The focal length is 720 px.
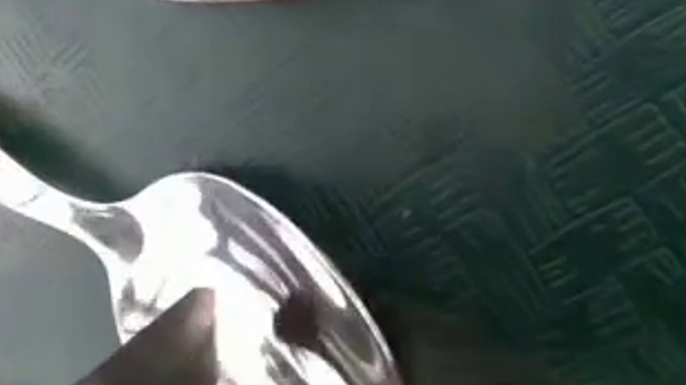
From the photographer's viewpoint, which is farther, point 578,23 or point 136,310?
point 136,310

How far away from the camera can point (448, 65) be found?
0.089 meters

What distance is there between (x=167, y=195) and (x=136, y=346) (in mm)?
29

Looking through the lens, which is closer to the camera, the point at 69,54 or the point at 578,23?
the point at 578,23

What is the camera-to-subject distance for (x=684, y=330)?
89 mm

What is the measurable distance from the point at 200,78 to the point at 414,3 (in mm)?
31

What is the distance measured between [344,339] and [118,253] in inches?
1.45

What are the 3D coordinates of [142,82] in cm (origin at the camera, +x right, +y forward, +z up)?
(-2.9, 10.2, 1.6)

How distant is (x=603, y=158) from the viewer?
87 millimetres

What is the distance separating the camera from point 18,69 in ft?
0.353

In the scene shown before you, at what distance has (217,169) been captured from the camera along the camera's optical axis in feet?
0.334

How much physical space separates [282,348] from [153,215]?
2.7cm

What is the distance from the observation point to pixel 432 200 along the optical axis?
9.3cm

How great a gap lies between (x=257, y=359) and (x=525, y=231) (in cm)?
4.0

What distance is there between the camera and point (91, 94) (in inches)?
4.11

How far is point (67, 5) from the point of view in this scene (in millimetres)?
103

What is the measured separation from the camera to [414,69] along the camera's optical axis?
90 millimetres

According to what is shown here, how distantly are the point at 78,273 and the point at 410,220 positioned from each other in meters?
0.056

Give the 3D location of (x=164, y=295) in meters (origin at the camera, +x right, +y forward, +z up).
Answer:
(-0.026, 0.103, -0.015)

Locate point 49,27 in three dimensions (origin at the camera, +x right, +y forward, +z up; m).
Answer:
(-0.045, 0.104, 0.026)
